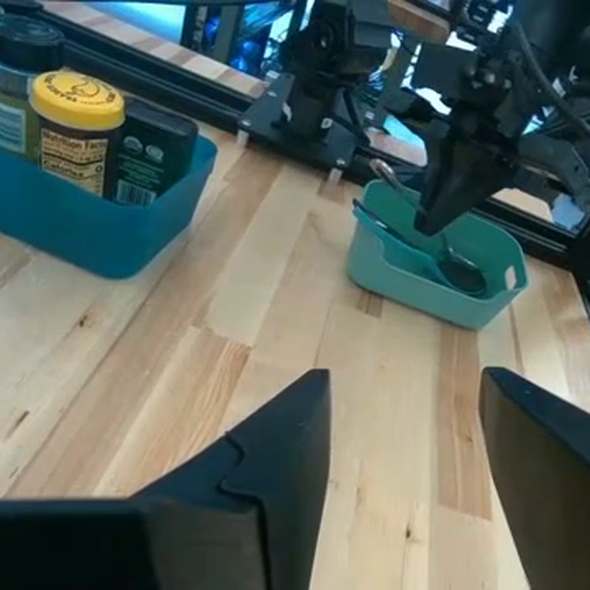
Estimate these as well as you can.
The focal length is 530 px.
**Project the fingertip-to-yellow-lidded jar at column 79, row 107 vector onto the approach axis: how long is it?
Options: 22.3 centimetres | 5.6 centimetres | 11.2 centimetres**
22.3 centimetres

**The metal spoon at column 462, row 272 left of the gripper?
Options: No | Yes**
No

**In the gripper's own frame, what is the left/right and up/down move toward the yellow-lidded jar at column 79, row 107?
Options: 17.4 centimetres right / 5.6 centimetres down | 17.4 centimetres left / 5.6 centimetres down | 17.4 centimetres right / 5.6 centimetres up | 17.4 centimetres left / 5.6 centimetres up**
17.4 centimetres left / 5.6 centimetres up

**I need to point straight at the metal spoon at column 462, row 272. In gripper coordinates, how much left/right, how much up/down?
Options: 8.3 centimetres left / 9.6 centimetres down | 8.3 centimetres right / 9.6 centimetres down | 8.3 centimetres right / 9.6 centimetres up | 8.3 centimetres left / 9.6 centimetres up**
8.3 centimetres right / 9.6 centimetres down

